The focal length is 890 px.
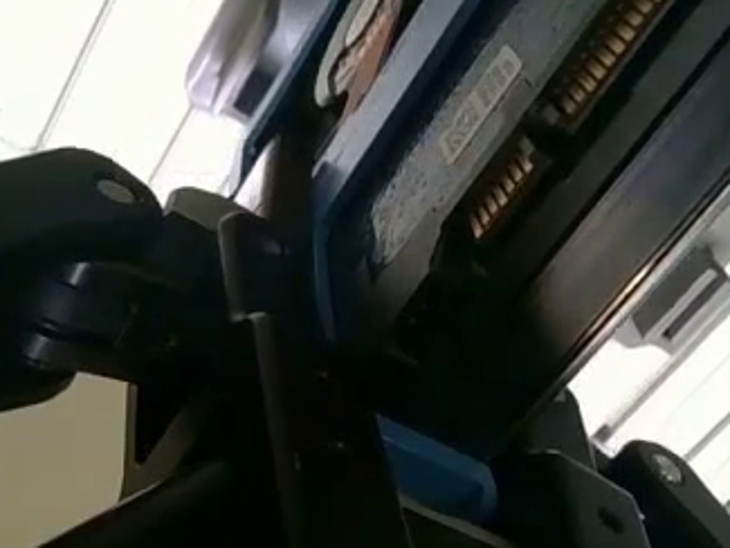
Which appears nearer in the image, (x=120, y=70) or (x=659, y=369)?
(x=120, y=70)

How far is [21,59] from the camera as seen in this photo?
29.1 cm

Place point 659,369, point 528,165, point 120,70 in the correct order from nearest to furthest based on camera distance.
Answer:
1. point 528,165
2. point 120,70
3. point 659,369

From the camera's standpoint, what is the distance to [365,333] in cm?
10.8

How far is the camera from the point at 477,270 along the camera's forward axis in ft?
0.333

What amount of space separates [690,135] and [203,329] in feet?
0.187

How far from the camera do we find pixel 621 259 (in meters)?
0.094

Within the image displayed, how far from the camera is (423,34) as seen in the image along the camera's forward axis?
0.124 m

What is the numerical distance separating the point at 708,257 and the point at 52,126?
23.6cm

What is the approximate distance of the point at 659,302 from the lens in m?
0.324

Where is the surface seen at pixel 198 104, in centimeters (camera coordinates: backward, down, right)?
(-29.6, -5.7, -5.6)

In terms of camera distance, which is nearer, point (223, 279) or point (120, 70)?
point (223, 279)

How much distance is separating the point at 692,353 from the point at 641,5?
0.980 feet

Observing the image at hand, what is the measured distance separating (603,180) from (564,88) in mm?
11

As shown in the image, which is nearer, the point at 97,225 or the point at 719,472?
the point at 97,225

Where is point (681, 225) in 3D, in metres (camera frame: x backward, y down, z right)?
(-0.091, -0.005, 0.032)

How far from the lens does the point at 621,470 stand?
114 mm

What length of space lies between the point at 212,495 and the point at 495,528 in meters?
0.039

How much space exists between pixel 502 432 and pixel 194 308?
3.9 centimetres

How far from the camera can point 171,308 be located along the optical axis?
0.101 m

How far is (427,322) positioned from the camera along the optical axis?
10.4 cm

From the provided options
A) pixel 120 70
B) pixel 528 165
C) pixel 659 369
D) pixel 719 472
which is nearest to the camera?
pixel 528 165

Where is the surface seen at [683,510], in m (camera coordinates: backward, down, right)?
(-0.108, 0.029, 0.038)
